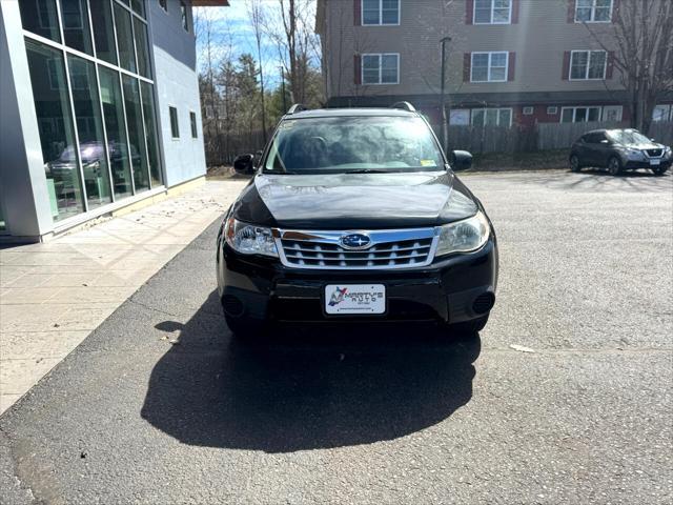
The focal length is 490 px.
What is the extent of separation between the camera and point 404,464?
2336mm

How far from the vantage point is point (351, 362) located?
11.1 feet

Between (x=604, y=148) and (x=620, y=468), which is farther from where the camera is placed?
(x=604, y=148)

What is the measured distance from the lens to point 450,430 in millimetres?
2596

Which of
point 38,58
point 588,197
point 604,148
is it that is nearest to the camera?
point 38,58

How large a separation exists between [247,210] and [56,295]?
2.83 metres

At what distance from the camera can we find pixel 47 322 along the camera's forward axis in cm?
418

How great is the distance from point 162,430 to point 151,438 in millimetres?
74

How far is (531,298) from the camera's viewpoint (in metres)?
4.65

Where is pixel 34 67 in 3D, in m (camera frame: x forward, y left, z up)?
(7.01, 4.31, 2.63)

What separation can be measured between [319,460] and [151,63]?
12.1 meters

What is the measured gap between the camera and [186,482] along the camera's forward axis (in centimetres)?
223

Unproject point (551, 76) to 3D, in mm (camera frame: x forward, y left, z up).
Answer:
(27875, -12196, 9989)

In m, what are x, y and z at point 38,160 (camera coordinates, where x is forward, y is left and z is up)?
(6.86, 4.16, 1.28)

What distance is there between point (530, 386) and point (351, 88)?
26555mm

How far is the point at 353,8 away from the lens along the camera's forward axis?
86.2 ft

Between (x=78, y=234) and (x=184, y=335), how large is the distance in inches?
194

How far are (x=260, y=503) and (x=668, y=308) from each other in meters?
3.96

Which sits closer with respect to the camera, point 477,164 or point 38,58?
point 38,58

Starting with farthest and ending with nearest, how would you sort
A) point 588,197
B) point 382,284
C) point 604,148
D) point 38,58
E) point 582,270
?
point 604,148
point 588,197
point 38,58
point 582,270
point 382,284

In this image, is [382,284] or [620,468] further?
[382,284]

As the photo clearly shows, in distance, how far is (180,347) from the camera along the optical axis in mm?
3668

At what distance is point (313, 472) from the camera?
2.29m
